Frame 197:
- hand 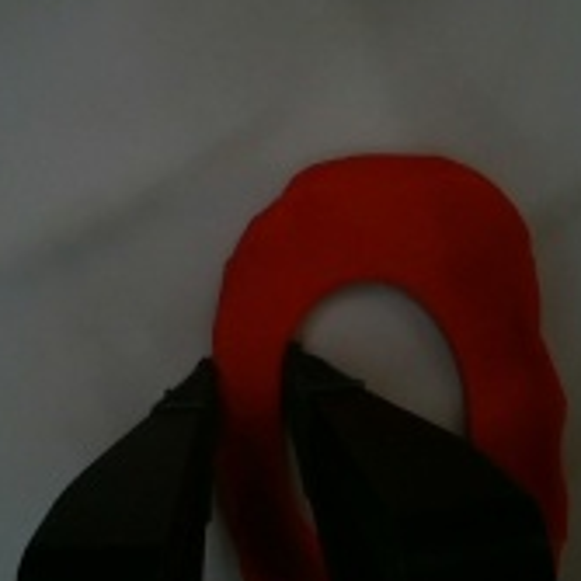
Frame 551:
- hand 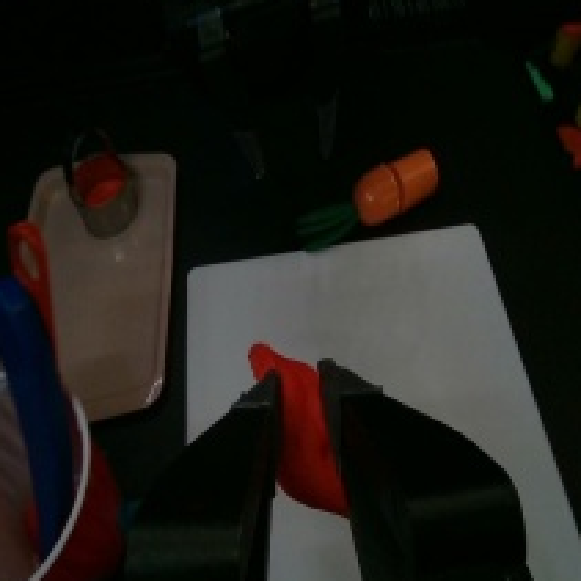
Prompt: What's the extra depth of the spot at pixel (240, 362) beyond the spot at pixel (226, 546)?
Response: About 27.8 cm.

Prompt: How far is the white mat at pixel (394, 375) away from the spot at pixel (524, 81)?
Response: About 28.7 cm.

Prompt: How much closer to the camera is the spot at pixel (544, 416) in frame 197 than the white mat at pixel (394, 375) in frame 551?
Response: 19.3 cm.

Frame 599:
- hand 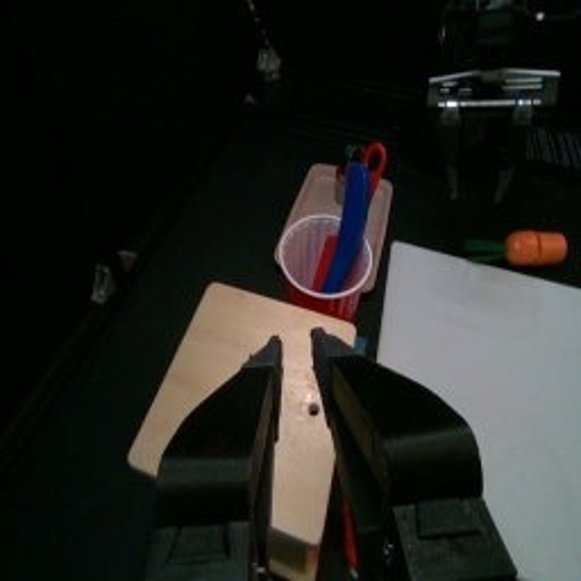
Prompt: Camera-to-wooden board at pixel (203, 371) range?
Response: About 30.9 cm.

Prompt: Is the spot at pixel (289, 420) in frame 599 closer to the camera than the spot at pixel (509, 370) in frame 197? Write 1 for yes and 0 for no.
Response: 0

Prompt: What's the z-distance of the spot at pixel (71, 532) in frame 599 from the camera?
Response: About 35.3 cm.

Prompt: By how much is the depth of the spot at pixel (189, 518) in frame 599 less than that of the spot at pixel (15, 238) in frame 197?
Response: 7.9 cm.

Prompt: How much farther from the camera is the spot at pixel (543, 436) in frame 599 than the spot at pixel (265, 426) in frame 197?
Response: 24.7 cm.

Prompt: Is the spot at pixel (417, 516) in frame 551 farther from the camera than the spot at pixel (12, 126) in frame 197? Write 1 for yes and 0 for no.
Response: 0

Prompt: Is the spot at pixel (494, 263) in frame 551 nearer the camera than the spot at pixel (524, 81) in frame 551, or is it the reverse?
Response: The spot at pixel (494, 263) in frame 551.

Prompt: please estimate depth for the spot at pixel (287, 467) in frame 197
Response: About 13.9 cm.

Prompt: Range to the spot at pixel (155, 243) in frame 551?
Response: About 39.3 cm.

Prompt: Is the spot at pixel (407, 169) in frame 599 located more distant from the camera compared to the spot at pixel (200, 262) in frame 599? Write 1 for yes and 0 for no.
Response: 1

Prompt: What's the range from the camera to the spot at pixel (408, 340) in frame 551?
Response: About 34.4 cm.

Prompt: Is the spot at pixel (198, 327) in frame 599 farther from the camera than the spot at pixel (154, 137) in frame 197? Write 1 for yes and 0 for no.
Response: 1

